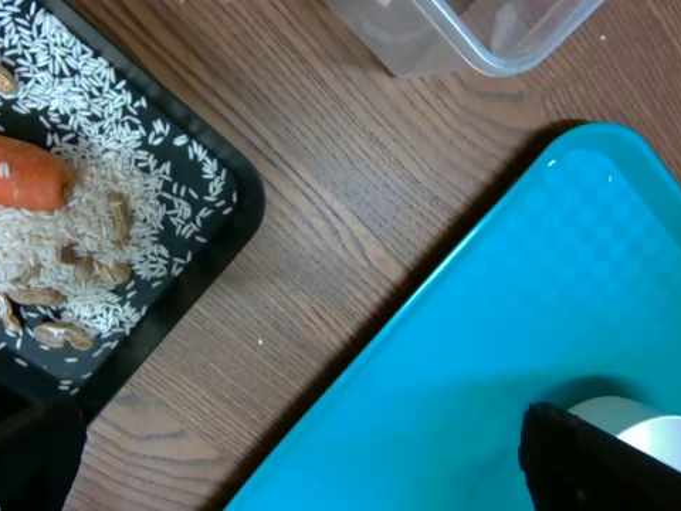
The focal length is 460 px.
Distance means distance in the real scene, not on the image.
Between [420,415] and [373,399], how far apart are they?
0.036m

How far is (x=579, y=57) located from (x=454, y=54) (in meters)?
0.142

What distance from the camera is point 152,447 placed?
0.265m

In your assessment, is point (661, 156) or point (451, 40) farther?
point (661, 156)

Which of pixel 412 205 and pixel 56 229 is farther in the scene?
pixel 412 205

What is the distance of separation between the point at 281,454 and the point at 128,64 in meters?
0.233

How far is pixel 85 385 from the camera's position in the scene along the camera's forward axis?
9.58 inches

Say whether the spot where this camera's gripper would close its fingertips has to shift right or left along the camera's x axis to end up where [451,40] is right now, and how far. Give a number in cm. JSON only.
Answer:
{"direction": "right", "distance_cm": 4.7}

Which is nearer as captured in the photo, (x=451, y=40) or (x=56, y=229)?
(x=451, y=40)

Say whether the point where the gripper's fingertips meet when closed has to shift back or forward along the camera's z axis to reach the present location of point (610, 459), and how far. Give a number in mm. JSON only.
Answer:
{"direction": "back", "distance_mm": 21}

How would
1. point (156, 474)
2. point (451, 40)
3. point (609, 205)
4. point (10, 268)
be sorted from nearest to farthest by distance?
1. point (451, 40)
2. point (10, 268)
3. point (156, 474)
4. point (609, 205)

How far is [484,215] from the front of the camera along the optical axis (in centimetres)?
27.2

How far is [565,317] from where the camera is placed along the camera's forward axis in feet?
1.040

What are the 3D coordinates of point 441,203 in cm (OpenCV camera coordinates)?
(5.9, -3.1, 27.8)

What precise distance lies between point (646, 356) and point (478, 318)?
0.140 m

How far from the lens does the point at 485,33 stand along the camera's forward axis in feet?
0.691

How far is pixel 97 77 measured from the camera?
0.696ft

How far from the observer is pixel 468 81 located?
0.266 metres

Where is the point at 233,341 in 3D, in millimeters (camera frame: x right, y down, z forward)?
(-62, 50, 264)

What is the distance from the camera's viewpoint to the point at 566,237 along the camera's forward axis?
0.994 feet

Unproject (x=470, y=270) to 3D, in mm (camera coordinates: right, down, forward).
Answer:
(79, 9, 290)

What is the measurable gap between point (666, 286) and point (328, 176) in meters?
0.250

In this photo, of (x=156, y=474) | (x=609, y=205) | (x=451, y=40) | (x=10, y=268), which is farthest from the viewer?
(x=609, y=205)

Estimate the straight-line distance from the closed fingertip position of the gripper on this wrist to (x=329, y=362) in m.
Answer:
0.190

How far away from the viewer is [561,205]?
296 mm

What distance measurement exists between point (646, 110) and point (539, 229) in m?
0.100

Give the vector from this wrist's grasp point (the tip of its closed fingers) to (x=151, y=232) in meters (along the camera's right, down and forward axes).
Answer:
(-0.090, -0.046, 0.139)
